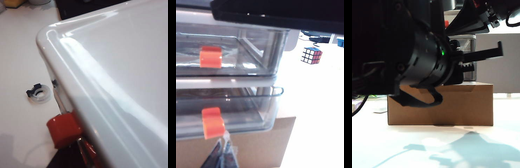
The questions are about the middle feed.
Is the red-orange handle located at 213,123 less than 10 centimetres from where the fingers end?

Yes

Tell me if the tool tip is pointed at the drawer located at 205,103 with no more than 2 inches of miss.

Yes

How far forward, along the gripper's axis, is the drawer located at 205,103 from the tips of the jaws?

66 millimetres

